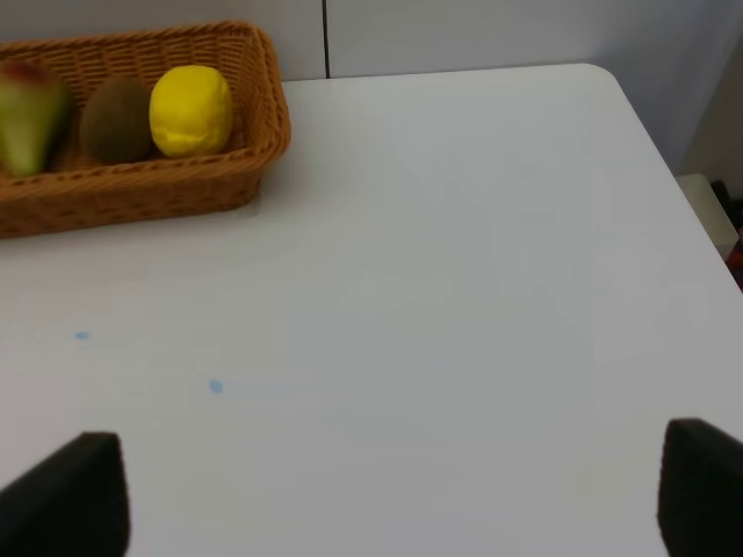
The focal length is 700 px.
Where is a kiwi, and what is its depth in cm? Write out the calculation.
Position in the image: (114, 124)
Edge pixels: (80, 122), (148, 119)
Apparent span = sqrt((148 - 80)**2 + (122 - 119)**2) = 68 px
Physical span ~ 4.9 cm
Distance = focal length * physical span / apparent span = 700 * 4.9 / 68 = 50.4 cm
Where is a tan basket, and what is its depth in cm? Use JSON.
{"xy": [81, 194], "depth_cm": 47.5}
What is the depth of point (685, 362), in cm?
45.7
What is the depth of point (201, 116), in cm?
52.5
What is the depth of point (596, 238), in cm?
53.4
